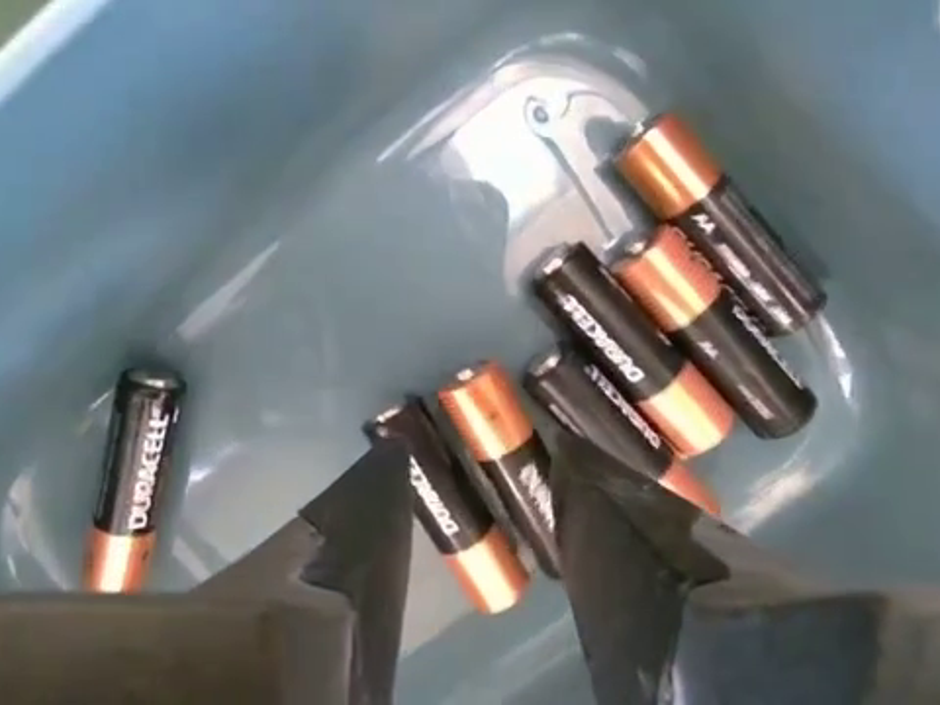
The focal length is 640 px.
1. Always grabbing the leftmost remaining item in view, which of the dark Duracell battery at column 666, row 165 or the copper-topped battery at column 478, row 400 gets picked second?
the dark Duracell battery
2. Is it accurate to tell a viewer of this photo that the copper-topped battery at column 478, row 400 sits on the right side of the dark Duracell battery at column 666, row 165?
no
